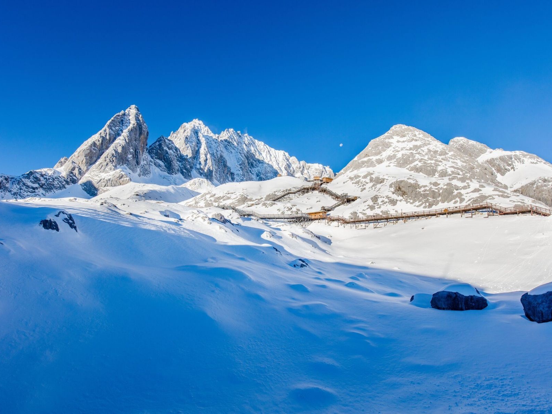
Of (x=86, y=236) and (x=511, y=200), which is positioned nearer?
(x=86, y=236)

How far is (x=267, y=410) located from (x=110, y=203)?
2707 cm

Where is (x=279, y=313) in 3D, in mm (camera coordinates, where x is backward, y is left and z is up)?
(-9416, -98, -3298)

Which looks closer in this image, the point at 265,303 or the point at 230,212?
the point at 265,303

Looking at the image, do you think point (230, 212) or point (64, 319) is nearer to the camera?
point (64, 319)

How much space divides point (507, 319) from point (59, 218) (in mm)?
16431

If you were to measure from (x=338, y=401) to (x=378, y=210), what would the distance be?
6115cm

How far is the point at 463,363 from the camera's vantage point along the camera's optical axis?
6506 millimetres

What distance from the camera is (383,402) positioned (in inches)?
210

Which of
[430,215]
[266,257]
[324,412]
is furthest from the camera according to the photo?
[430,215]

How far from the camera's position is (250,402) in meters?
5.25

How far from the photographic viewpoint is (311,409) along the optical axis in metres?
5.16

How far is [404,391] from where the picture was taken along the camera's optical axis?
5658mm

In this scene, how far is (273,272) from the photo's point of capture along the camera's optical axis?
15.9 meters

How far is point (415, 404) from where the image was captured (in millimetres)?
5216

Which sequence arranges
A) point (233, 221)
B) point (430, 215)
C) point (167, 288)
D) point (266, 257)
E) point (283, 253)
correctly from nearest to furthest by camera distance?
1. point (167, 288)
2. point (266, 257)
3. point (283, 253)
4. point (233, 221)
5. point (430, 215)

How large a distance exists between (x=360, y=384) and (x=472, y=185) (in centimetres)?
7050

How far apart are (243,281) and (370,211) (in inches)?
2185

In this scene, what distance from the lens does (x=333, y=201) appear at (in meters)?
77.4

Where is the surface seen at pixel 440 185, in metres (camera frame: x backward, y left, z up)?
(-66.78, -34.90, 4.59)

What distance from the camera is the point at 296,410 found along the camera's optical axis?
5.12m

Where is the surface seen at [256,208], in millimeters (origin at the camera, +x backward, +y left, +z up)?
(-74547, 4781, -555)

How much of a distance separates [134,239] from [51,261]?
673 centimetres
